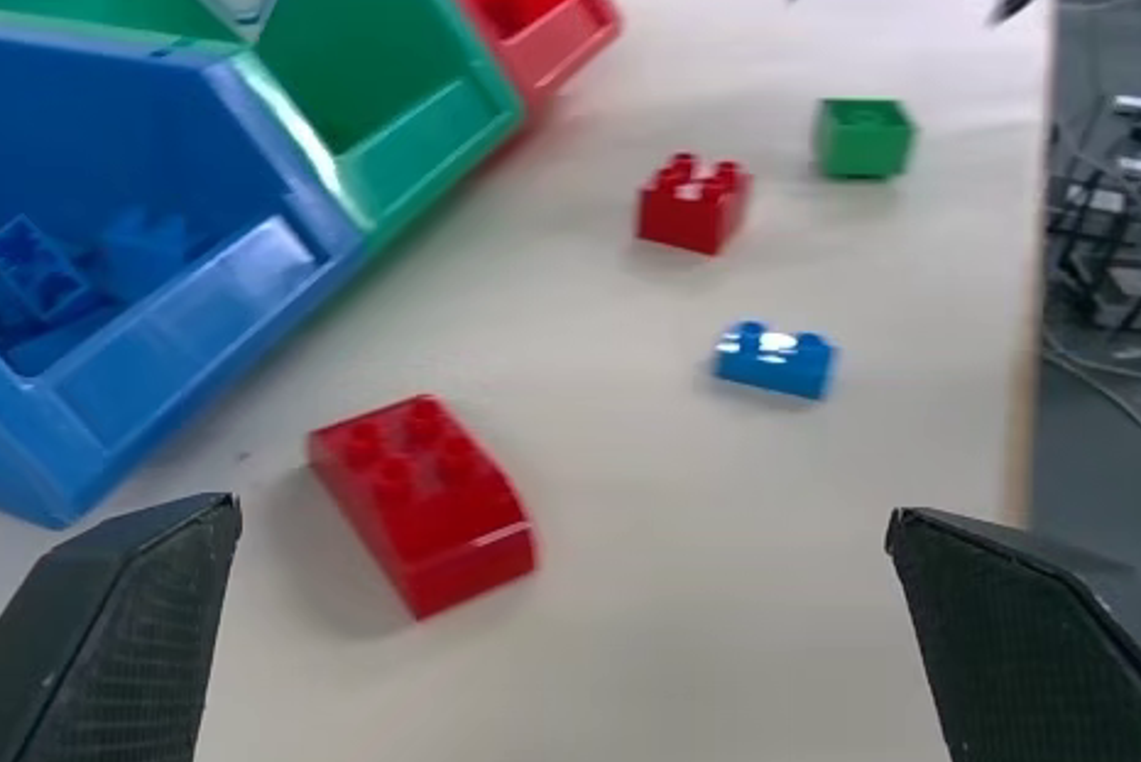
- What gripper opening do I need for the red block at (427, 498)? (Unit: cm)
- Roughly 3.4 cm
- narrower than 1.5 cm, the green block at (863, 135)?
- No
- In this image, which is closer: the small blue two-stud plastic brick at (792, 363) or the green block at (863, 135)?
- The small blue two-stud plastic brick
